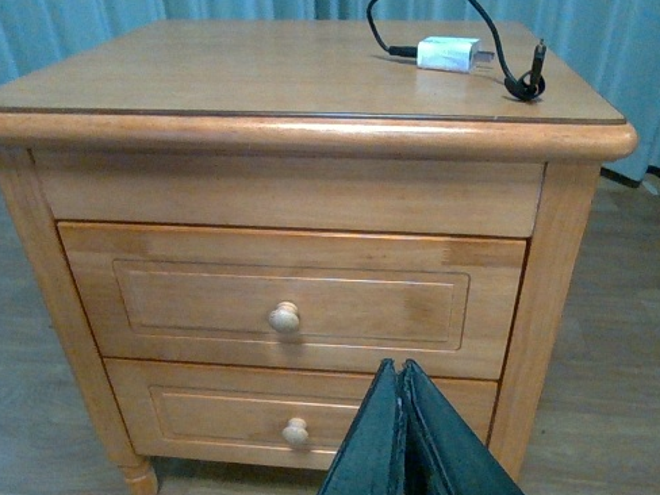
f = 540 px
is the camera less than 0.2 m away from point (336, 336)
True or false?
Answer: False
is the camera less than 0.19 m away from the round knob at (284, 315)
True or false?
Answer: False
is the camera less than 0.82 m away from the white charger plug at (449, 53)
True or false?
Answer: True
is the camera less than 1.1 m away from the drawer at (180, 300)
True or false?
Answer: True
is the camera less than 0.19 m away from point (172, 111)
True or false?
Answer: False
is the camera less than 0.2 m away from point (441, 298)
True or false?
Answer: False
